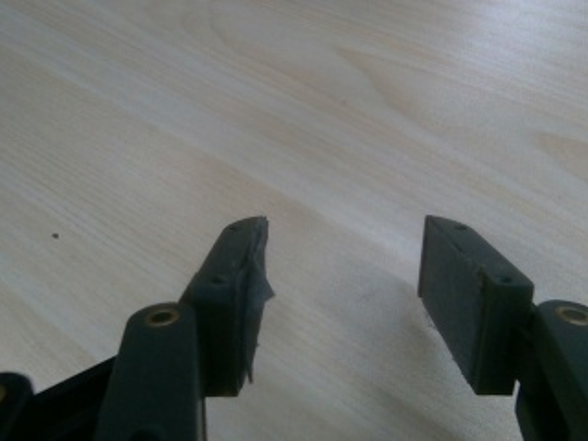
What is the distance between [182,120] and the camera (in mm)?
168

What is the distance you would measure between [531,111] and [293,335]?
0.121 m

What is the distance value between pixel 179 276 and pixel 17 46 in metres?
0.153

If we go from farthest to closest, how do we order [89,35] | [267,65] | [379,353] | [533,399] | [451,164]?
[89,35]
[267,65]
[451,164]
[379,353]
[533,399]

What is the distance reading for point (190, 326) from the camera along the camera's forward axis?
0.216 feet

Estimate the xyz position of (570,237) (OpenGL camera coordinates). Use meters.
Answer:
(0.091, -0.006, -0.128)

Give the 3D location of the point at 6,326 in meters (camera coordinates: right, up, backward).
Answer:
(-0.101, -0.037, -0.143)

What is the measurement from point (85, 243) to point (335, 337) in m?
0.099

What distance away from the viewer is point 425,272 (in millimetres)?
101

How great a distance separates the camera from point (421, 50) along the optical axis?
165 mm

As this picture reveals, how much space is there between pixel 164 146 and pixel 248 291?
104 millimetres

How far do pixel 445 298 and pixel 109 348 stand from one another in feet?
0.359

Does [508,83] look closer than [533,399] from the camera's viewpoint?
No

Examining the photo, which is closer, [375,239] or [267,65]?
[375,239]

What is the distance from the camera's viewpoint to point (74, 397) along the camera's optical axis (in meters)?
0.062

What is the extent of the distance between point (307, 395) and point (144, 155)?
11.1 cm

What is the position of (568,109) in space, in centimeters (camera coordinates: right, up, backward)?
(10.3, 4.2, -14.6)

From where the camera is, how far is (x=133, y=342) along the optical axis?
0.204 feet

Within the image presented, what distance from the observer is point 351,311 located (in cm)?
12.9

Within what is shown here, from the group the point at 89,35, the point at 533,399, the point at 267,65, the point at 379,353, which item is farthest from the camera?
the point at 89,35

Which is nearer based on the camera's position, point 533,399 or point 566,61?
point 533,399

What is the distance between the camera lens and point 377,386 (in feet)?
0.391

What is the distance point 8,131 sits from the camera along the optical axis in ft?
0.587
